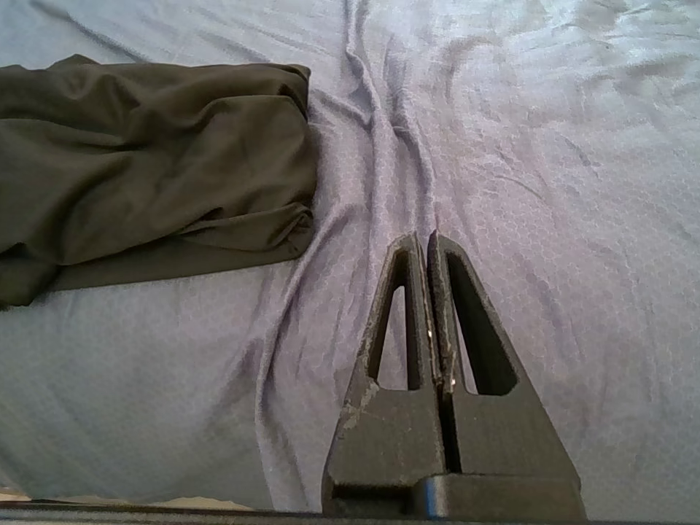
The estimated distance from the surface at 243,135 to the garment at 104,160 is 9.2 centimetres.
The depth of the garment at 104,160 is 32.2 centimetres.
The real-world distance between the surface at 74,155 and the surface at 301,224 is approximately 16.0 centimetres.
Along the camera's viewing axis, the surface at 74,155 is 32.8 centimetres out.
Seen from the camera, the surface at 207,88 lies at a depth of 32.8 centimetres.
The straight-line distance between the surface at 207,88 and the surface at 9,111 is 14.4 centimetres.
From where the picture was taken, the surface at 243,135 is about 32.3 centimetres away.
